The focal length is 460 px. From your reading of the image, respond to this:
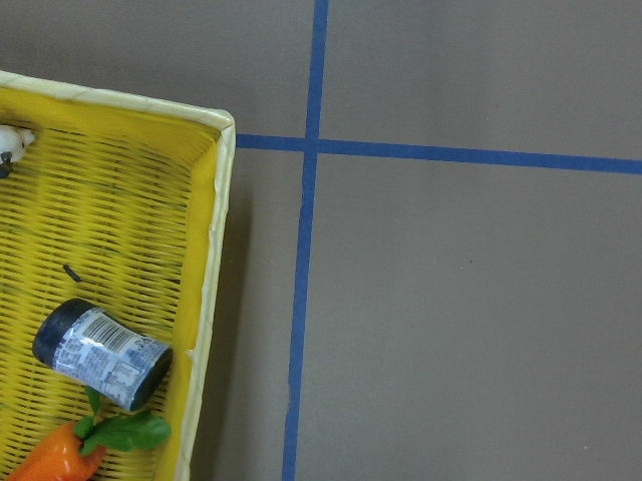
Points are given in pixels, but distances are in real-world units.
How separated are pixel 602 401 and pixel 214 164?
33.3 cm

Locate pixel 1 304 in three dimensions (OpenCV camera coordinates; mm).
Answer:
(-239, 49, 345)

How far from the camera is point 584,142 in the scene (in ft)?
1.122

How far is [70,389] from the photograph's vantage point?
0.350 metres

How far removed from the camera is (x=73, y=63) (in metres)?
0.342

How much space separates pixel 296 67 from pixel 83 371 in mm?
255

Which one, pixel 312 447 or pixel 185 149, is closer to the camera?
pixel 185 149

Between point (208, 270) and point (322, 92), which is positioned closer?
point (208, 270)

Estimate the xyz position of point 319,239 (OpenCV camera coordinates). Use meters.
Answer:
(-0.001, 0.001, 0.347)

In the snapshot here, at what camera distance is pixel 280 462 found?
355 mm

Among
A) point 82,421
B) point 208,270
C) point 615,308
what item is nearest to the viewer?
point 208,270

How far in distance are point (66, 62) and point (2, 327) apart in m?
0.204

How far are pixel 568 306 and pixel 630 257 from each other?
2.33 inches

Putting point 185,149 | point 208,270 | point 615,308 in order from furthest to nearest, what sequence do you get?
1. point 615,308
2. point 185,149
3. point 208,270

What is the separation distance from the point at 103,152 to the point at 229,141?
4.92 inches

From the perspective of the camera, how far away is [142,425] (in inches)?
12.01

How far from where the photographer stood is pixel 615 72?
0.339 m

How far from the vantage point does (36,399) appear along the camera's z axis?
34.8 cm

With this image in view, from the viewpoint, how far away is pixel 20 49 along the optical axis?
34.2 centimetres

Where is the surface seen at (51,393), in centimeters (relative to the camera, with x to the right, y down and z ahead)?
(-20.4, 11.7, 34.9)

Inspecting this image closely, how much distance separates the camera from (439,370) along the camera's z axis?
1.153 ft

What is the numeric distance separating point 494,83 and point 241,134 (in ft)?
0.624
